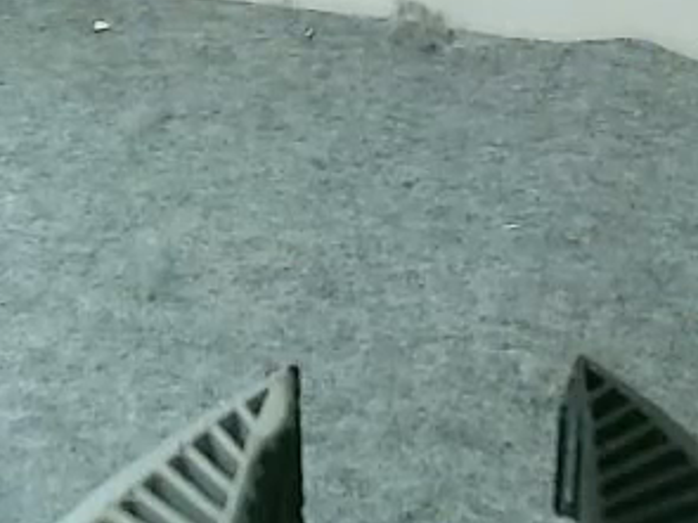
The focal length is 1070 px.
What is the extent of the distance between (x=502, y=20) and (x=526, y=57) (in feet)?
0.098

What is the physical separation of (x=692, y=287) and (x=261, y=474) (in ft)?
0.850

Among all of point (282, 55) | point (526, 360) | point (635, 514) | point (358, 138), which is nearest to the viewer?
point (635, 514)

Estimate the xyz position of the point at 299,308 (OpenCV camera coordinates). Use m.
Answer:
(-0.016, 0.015, 0.344)

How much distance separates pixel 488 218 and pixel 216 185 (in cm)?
10.4

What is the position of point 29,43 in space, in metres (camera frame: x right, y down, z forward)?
(-0.150, -0.102, 0.508)

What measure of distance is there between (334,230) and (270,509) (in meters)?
0.267

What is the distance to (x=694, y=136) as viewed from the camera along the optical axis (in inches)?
16.04

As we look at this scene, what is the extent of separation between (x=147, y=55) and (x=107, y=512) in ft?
1.352

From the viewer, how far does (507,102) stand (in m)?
0.437

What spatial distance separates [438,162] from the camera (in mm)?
406

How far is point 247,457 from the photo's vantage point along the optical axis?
111 mm

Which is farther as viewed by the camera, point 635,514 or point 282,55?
point 282,55

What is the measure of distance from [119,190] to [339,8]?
170 mm

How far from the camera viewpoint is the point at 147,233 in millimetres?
383

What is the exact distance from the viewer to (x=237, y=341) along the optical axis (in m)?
0.334

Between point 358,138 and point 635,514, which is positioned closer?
point 635,514

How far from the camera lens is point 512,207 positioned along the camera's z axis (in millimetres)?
379

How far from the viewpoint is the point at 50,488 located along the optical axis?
29.4cm

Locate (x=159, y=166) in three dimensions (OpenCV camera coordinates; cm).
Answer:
(-7.3, -3.7, 41.7)

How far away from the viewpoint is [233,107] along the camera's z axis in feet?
1.476

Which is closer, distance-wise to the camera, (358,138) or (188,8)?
(358,138)

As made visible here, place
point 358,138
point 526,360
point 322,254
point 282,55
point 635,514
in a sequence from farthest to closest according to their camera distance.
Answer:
point 282,55, point 358,138, point 322,254, point 526,360, point 635,514
